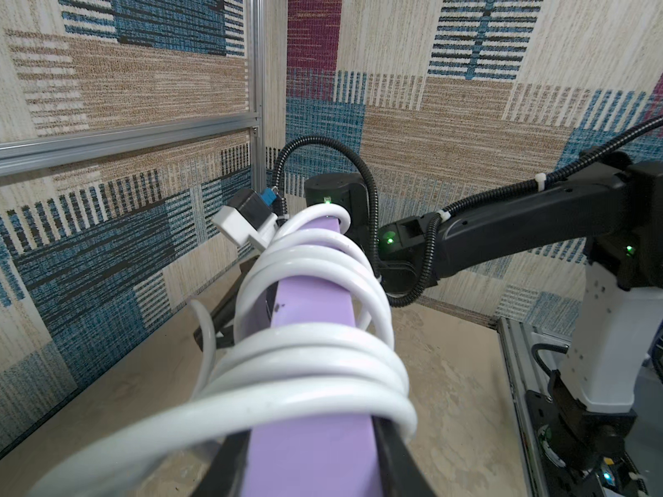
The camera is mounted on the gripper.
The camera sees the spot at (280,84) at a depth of six hundred ninety-four millimetres.
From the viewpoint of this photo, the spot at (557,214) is two hundred ninety-four millimetres away.
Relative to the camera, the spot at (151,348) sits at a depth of five hundred forty-four millimetres.
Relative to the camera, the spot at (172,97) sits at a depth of five hundred seven millimetres.
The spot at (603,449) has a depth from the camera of four hundred eighteen millimetres.
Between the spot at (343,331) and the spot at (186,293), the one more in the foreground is the spot at (343,331).
